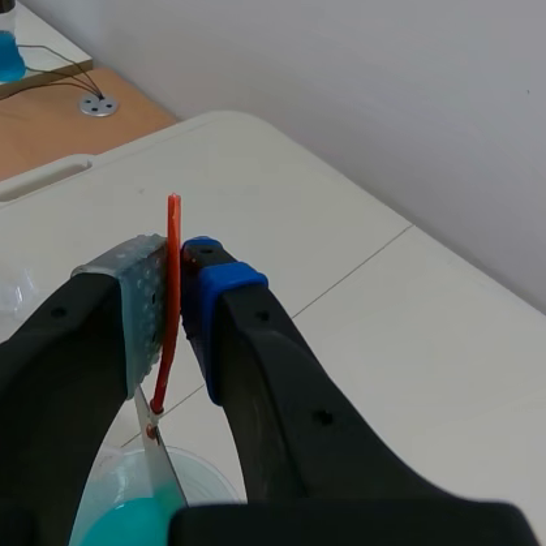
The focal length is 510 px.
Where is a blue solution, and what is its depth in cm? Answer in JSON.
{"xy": [4, 64], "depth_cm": 96.2}
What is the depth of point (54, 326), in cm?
8.3
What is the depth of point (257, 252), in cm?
48.4
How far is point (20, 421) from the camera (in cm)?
7.0
